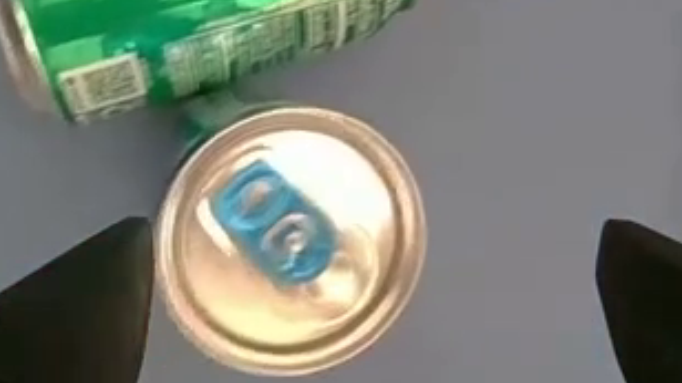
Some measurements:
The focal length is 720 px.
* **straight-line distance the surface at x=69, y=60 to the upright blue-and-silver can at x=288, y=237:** 3.5 inches
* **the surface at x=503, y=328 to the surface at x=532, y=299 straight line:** 0.7 inches
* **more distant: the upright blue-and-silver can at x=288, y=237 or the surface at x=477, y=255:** The surface at x=477, y=255
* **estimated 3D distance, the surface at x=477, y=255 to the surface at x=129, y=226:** 8.6 inches
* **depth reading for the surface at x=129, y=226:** 3.9 inches
